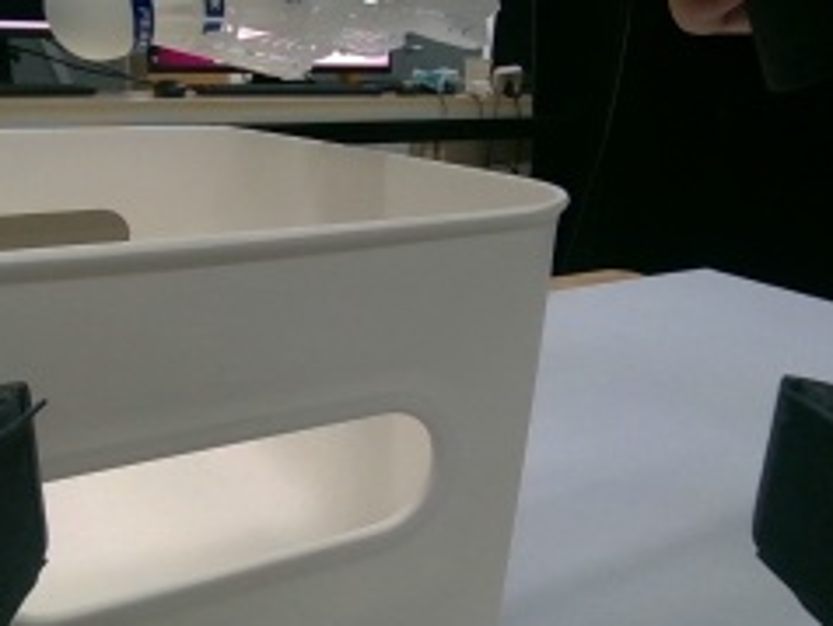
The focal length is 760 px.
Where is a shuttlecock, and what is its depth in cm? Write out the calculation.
Location: (253, 5)
Opposite edges: (47, 10), (495, 10)
Span in the image = 495 − 47 = 448 px
Real span ≈ 12.7 cm
Distance from the camera = focal length × real span / span in the image = 760 × 12.7 / 448 = 21.5 cm
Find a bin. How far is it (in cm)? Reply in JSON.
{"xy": [253, 295], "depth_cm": 12.3}
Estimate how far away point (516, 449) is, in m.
0.172
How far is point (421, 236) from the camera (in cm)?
13.4
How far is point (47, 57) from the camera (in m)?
1.974
